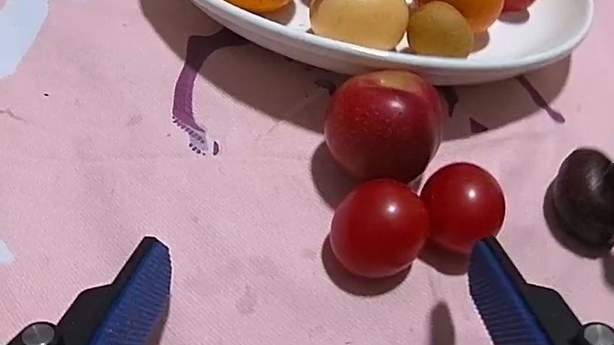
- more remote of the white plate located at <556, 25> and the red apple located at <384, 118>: white plate
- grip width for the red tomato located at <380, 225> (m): 0.027
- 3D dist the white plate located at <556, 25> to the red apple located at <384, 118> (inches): 5.8
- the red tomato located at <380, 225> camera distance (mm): 124
